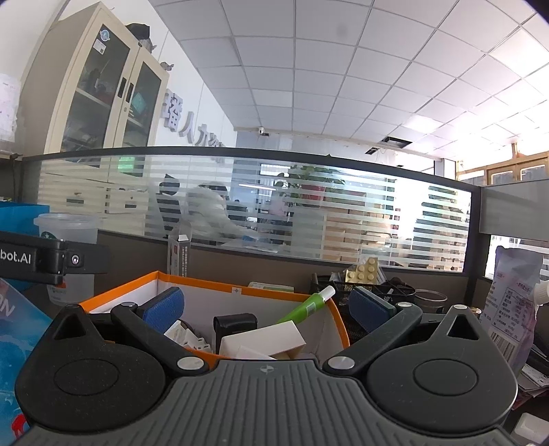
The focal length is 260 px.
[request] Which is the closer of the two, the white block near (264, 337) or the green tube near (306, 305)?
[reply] The white block
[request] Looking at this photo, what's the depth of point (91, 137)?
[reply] Roughly 88.8 cm
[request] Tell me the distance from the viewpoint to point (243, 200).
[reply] Roughly 53.5 cm
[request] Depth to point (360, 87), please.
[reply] Roughly 267.3 cm
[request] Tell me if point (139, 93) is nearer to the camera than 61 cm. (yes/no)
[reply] No
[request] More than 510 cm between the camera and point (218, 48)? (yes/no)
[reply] No
